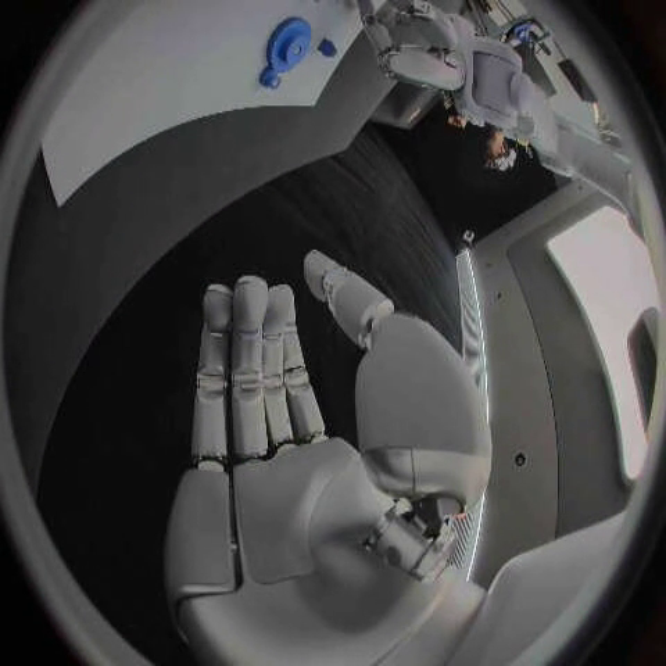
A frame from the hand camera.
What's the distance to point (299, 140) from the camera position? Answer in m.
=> 0.332 m
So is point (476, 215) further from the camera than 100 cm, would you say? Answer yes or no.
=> yes
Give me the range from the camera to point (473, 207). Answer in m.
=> 2.095 m
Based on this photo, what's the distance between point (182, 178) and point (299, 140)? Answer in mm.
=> 286 mm
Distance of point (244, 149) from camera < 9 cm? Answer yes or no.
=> no
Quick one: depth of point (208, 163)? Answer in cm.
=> 17.7 cm
